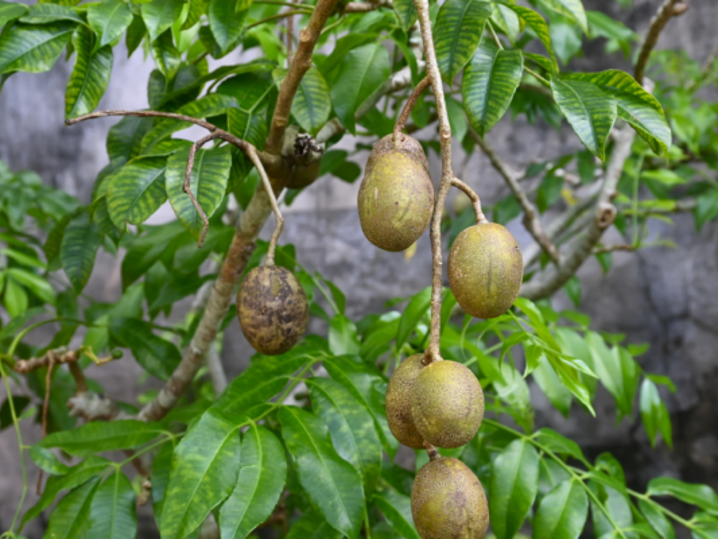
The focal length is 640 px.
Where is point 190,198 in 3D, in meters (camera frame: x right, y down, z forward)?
(-0.13, -0.05, 0.49)

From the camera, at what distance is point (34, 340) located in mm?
2443

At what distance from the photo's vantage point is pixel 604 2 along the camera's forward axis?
214 cm

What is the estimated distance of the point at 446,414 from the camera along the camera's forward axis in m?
0.37

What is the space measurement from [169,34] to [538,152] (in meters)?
1.81

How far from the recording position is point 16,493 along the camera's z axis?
8.03 ft

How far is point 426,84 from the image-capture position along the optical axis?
0.43 metres

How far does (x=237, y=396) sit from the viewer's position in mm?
616

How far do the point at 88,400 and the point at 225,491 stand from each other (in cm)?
54

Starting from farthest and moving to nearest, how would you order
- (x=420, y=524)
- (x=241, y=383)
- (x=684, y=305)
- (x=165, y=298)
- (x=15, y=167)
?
(x=15, y=167) → (x=684, y=305) → (x=165, y=298) → (x=241, y=383) → (x=420, y=524)

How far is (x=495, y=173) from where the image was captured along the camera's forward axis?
228cm

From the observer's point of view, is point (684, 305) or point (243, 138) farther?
point (684, 305)

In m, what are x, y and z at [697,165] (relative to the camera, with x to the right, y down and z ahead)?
(1.13, -0.35, 2.13)

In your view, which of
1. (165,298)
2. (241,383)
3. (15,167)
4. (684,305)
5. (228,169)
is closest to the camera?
(228,169)

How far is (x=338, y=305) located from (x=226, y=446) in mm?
366

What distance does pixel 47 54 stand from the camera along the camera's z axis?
58 centimetres

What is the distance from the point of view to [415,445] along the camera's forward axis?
443 millimetres

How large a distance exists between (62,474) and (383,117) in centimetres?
55

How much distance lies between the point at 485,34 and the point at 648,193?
1803 millimetres

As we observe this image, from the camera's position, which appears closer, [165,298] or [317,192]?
[165,298]

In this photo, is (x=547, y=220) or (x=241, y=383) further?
(x=547, y=220)

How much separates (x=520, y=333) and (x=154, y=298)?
0.65 m

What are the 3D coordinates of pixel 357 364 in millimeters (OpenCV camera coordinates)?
(-1, 99, 662)
